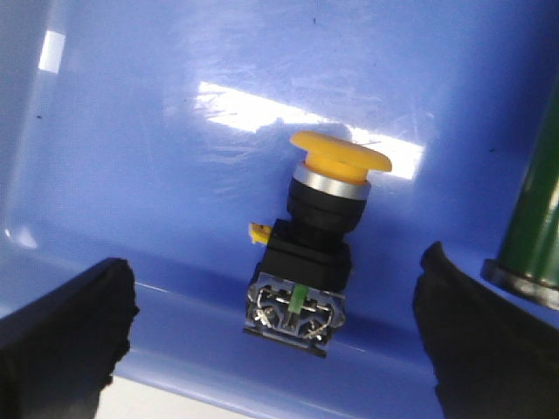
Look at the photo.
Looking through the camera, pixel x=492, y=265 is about 12.3 cm away.
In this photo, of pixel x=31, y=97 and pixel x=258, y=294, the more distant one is pixel x=31, y=97.
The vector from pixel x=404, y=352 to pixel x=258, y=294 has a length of 7.3 cm.
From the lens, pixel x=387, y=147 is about 17.7 cm away.
